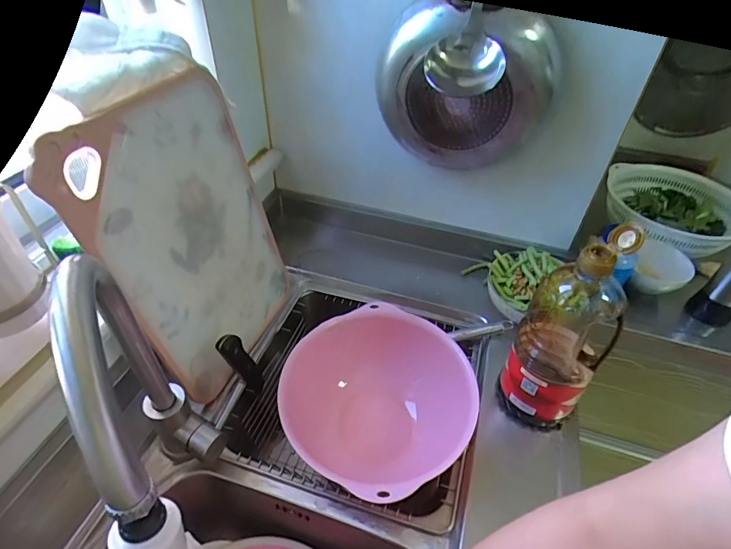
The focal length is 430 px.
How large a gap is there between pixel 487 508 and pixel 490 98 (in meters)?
0.561

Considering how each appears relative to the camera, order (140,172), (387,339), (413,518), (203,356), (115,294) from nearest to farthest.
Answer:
(115,294) → (140,172) → (413,518) → (203,356) → (387,339)

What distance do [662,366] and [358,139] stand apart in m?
0.670

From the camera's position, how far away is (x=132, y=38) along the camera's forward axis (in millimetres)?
457

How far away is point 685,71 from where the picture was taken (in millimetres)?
783

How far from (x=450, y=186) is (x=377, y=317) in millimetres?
254

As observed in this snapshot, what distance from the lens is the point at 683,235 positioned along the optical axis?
0.717 meters

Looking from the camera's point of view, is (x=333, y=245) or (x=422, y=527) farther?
(x=333, y=245)

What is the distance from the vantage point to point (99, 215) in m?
0.414

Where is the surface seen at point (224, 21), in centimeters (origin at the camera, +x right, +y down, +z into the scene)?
(-22.8, -40.7, 69.4)

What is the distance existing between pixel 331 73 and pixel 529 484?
2.369 ft

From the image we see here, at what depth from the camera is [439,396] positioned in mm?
580

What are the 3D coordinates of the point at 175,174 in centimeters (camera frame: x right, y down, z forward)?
(-21.5, -11.3, 48.9)

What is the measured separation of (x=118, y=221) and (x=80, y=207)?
40 millimetres

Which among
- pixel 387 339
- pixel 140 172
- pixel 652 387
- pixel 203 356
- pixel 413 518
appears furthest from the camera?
pixel 652 387

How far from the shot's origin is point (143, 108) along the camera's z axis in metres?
0.445

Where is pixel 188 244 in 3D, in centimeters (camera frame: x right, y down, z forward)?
(-21.3, -3.6, 51.9)

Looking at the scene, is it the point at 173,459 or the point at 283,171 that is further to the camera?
the point at 283,171

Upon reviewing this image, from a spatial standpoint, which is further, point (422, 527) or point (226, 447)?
point (226, 447)

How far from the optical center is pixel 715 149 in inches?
34.46

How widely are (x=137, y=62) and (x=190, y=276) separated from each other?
237 millimetres

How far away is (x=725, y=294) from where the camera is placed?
0.661 meters

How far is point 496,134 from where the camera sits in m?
0.590
